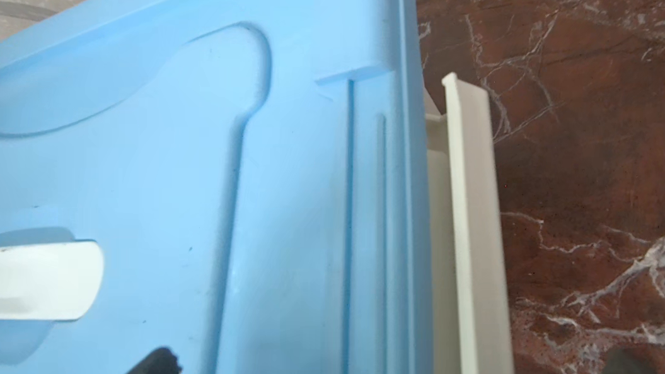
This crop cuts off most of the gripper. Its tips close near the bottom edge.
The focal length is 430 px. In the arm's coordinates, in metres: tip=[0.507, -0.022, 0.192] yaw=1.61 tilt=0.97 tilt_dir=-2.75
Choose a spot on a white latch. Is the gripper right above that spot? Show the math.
White latch: at (477, 268)
Going straight down, the gripper lands at: (383, 368)
Gap right in the picture ≈ 0.022 m
Gap up in the picture ≈ 0.019 m
Picture right, in the arm's axes = (cos(yaw), sin(yaw)) = (cos(1.61), sin(1.61)) = (-0.039, 0.999)
Picture up, in the arm's axes = (-sin(yaw), cos(yaw)) = (-0.999, -0.039)
Move = gap right · picture right + gap up · picture up = 0.022 · (-0.039, 0.999) + 0.019 · (-0.999, -0.039) = (-0.020, 0.021) m
Target = tip + move = (0.507, -0.022) + (-0.020, 0.021) = (0.487, -0.001) m
Distance to move = √((-0.020)² + 0.021²) = 0.029 m
Lined up (within 0.02 m)? 0.029 ≥ 0.02, so no
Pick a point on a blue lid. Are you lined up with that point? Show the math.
Blue lid: at (188, 137)
Going straight down, the gripper lands at: (383, 368)
Gap right in the picture ≈ -0.070 m
Gap up in the picture ≈ 0.063 m
Picture right, in the arm's axes = (cos(yaw), sin(yaw)) = (cos(1.61), sin(1.61)) = (-0.039, 0.999)
Picture up, in the arm's axes = (-sin(yaw), cos(yaw)) = (-0.999, -0.039)
Move = gap right · picture right + gap up · picture up = -0.070 · (-0.039, 0.999) + 0.063 · (-0.999, -0.039) = (-0.060, -0.072) m
Target = tip + move = (0.507, -0.022) + (-0.060, -0.072) = (0.447, -0.094) m
Distance to move = √((-0.060)² + (-0.072)²) = 0.094 m
Lined up (within 0.02 m)? 0.094 ≥ 0.02, so no
